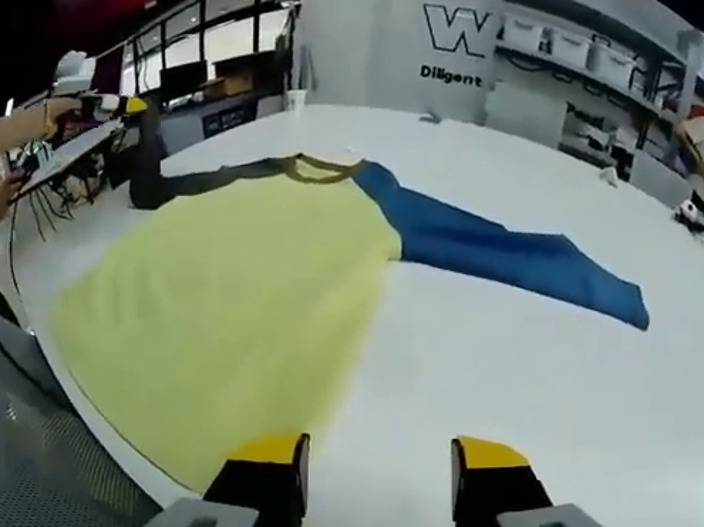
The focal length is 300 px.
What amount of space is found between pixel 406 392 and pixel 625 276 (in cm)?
34.8

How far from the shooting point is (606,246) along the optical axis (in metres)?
0.319

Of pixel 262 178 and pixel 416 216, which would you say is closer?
pixel 416 216

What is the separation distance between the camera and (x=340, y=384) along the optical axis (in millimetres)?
170

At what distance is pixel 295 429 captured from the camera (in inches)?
5.79

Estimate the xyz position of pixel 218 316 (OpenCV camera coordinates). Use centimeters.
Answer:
(-9.7, 3.6, 20.1)

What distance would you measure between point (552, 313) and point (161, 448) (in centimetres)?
31.7

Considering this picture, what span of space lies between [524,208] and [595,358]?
230mm

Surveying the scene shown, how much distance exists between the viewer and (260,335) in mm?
191

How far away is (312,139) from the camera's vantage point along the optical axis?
0.467 metres

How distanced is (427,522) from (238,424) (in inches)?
4.73

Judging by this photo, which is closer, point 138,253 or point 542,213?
point 138,253

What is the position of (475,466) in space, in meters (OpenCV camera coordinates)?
(0.037, 0.061, 0.070)

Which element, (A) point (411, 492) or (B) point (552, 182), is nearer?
(A) point (411, 492)

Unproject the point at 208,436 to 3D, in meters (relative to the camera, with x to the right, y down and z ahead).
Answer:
(-0.085, 0.097, 0.139)

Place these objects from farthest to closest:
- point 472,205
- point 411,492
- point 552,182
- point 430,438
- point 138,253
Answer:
point 552,182
point 472,205
point 138,253
point 430,438
point 411,492

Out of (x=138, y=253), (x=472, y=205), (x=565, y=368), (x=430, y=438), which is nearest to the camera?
(x=430, y=438)

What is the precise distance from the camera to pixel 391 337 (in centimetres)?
19.9

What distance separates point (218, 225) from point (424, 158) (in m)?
0.313

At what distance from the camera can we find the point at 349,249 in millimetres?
257

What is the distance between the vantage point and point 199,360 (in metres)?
0.174

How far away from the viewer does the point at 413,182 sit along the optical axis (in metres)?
0.368

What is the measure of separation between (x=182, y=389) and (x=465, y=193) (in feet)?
1.203
